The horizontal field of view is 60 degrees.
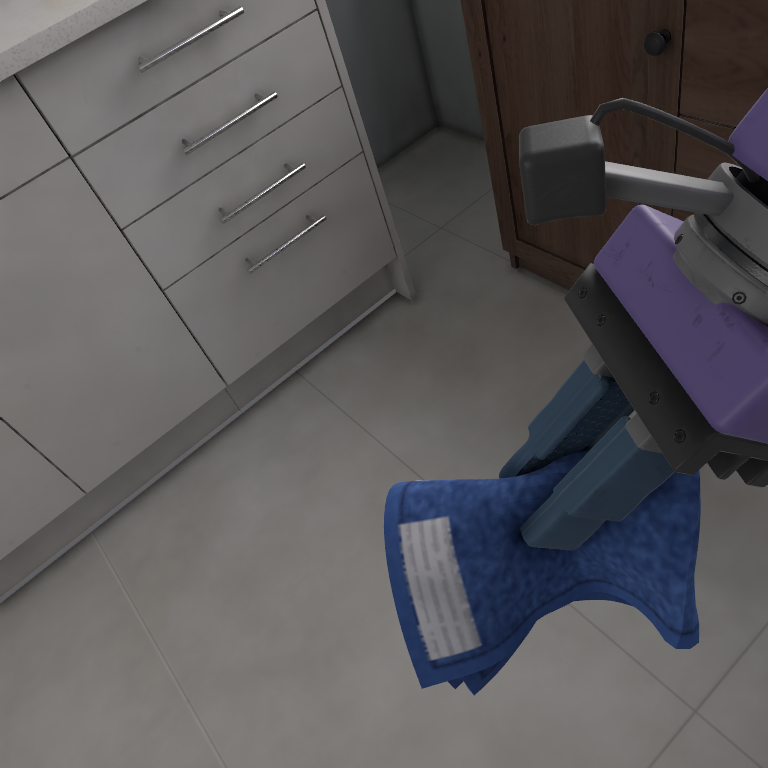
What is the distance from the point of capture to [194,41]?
3.498ft

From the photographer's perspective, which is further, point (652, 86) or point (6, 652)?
point (6, 652)

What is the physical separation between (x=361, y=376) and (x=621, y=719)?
0.902m

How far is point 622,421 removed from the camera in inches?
10.18

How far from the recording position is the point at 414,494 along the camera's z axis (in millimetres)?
311

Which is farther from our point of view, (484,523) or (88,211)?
(88,211)

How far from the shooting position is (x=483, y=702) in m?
1.080

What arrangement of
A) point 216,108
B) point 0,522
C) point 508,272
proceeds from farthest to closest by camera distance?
point 508,272 → point 0,522 → point 216,108

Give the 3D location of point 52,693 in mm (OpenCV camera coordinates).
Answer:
(-640, 597, 1294)

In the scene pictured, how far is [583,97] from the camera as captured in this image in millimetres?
1173

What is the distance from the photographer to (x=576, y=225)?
55.40 inches

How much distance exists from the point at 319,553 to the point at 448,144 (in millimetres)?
1449

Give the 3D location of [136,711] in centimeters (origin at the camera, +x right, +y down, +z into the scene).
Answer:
(-45.3, 59.9, 122.5)

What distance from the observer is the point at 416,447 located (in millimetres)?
1440

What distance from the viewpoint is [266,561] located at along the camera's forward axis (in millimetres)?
1357

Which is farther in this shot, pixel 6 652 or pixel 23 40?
pixel 6 652

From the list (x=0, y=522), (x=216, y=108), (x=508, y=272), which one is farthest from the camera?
(x=508, y=272)

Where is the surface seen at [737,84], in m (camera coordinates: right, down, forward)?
(0.494, -0.418, 0.936)

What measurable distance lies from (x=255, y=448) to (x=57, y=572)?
0.505 meters

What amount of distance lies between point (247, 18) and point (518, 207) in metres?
0.695

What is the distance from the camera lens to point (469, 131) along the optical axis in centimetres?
217.6

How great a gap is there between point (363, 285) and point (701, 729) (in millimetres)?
1165

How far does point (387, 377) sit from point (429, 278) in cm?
34.6
